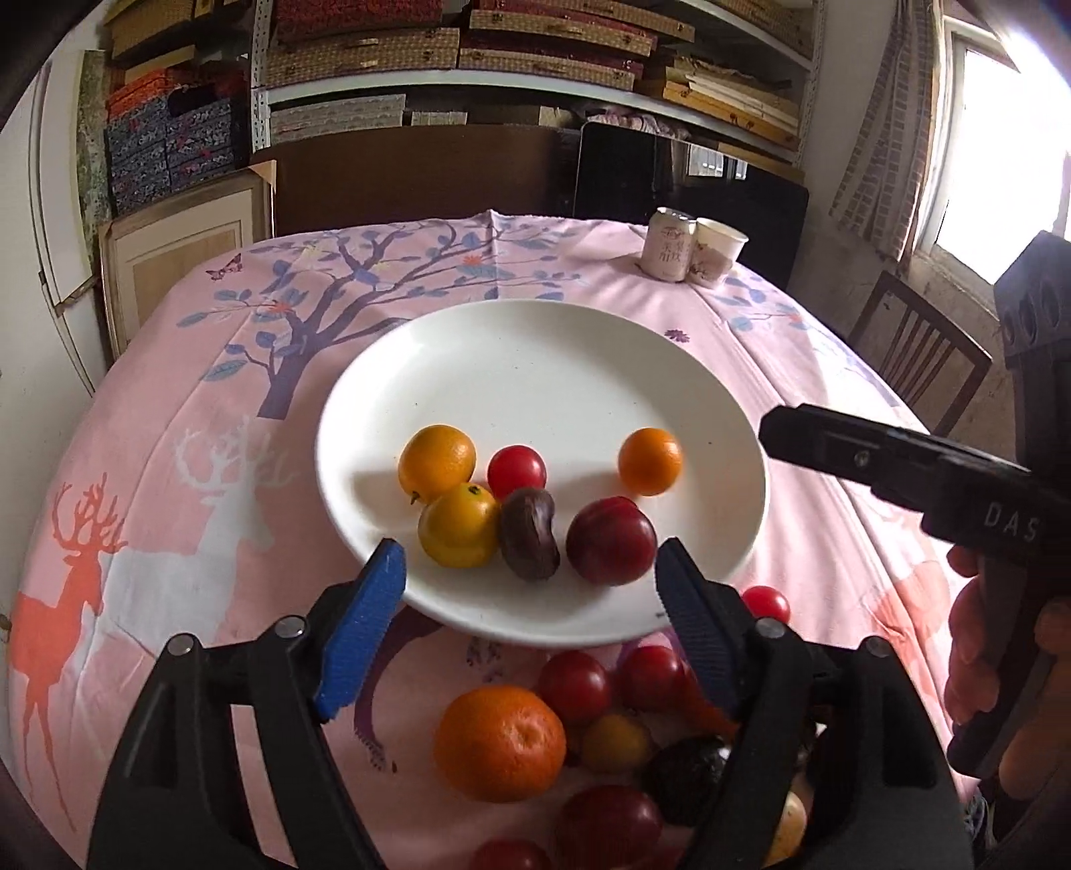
Q1. Report the point-to-point distance between the drink can at pixel <669, 245> and the red fruit at pixel <517, 470>.
A1. Just about 16.2 in.

Q2. Measured side to side, is the lone orange at pixel <650, 460> larger than 3 in? Return a boolean.
A2. False

Q3. Estimate the physical length of the dark purple fruit at pixel <528, 534> from the picture.
A3. I'd put the dark purple fruit at pixel <528, 534> at 1.5 in.

Q4. how far the dark purple fruit at pixel <528, 534> from the paper cup at pixel <719, 251>
A4. Close to 18.9 in.

